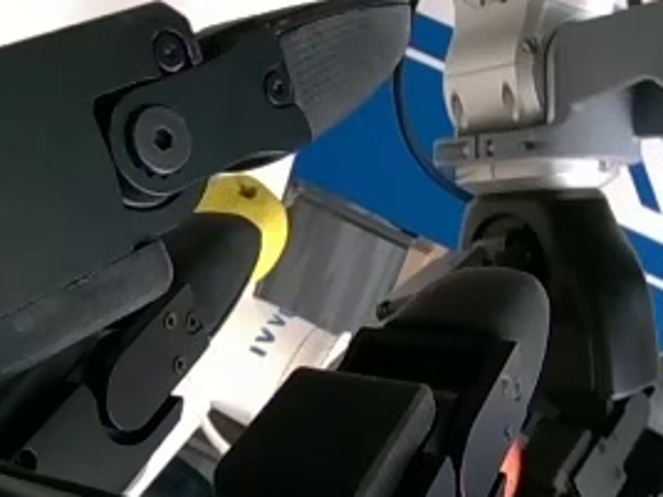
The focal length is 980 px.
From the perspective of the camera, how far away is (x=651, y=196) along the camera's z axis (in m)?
1.21

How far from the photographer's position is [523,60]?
0.36 m

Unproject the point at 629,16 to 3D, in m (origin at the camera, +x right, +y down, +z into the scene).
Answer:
(0.097, -0.075, 0.320)

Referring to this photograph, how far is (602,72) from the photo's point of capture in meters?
0.33

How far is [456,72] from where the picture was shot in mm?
382

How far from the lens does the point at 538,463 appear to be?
35.3 centimetres

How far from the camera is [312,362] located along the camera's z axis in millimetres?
688

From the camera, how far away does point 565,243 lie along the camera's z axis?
0.36 m

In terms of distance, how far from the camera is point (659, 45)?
0.31 metres

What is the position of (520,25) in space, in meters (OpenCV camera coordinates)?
(0.069, -0.081, 0.361)

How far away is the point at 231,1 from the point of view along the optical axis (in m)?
0.53
